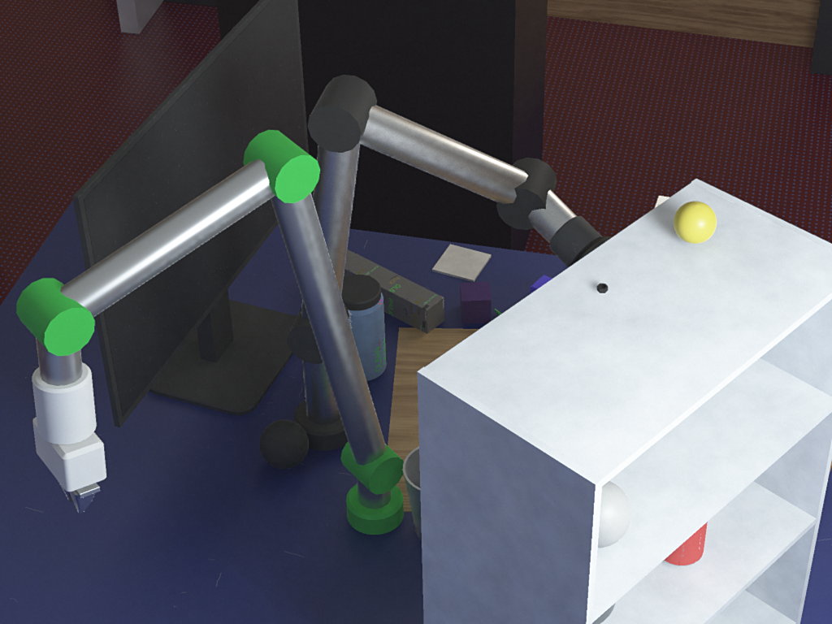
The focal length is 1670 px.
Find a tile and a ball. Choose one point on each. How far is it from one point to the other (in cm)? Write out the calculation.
Tile: pixel (461, 262), depth ~ 255.3 cm
Ball: pixel (283, 444), depth ~ 217.7 cm
Offset across the image ~ 34.7 cm
Depth offset = 255.3 - 217.7 = 37.6 cm
Total distance = sqrt(offset across the image**2 + depth offset**2) = sqrt(34.7**2 + 37.6**2) = 51.2 cm
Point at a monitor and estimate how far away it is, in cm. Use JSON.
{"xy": [167, 179], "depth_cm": 208.5}
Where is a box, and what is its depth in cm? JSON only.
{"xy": [400, 294], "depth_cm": 243.0}
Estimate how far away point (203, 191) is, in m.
2.188
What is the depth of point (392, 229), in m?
3.738
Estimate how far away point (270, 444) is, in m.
2.182
